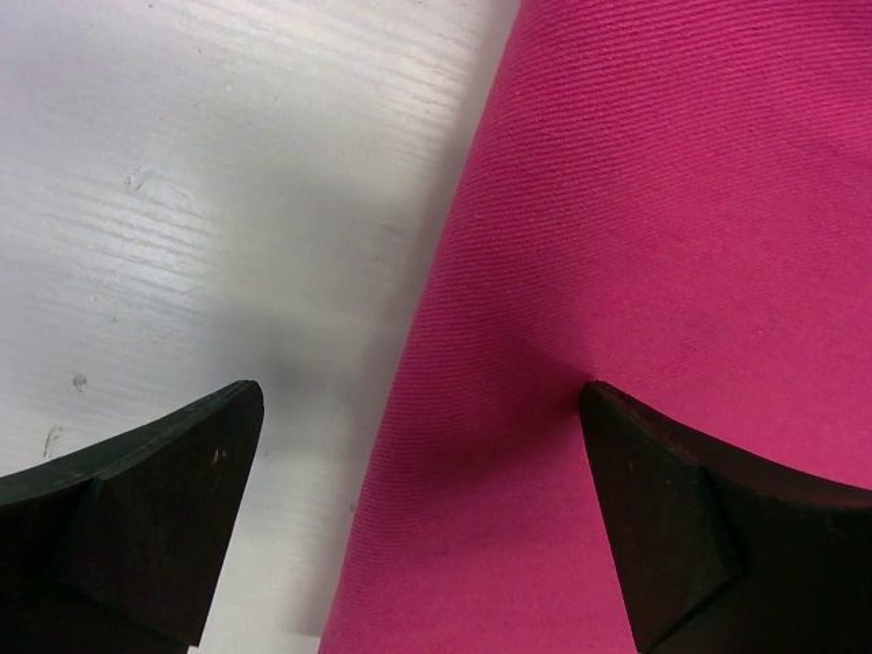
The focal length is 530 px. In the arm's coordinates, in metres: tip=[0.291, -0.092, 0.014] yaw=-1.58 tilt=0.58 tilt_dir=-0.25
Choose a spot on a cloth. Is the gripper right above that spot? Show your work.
Cloth: pixel (658, 235)
Spot straight below the gripper: (418, 392)
Error right in the picture: about 0.062 m
Error up in the picture: about 0.044 m
Picture right, in the arm's axes = (cos(yaw), sin(yaw)) = (cos(-1.58), sin(-1.58)) = (-0.009, -1.000)
Picture up, in the arm's axes = (-sin(yaw), cos(yaw)) = (1.000, -0.009)
Move = error right * picture right + error up * picture up = 0.062 * (-0.009, -1.000) + 0.044 * (1.000, -0.009) = (0.043, -0.062) m
New position = tip + move = (0.291, -0.092) + (0.043, -0.062) = (0.334, -0.154) m
Distance to move = sqrt(0.043^2 + (-0.062)^2) = 0.075 m
Lined up (within 0.02 m)? 0.075 >= 0.02, so no
